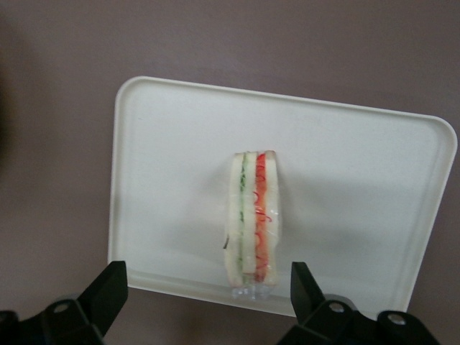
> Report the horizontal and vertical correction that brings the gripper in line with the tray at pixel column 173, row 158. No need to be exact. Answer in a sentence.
Getting the TCP in line with the tray takes 0.06 metres left and 0.04 metres up.
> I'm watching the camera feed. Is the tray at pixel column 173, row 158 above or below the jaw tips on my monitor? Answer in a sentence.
In the 2D image, the tray at pixel column 173, row 158 is above the jaw tips.
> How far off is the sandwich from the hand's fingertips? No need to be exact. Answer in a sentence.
The distance separating the sandwich from the fingertips is 0.12 metres.
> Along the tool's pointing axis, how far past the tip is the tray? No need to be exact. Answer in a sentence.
For the fingertips to be even with the tray, the arm must advance 0.18 metres.
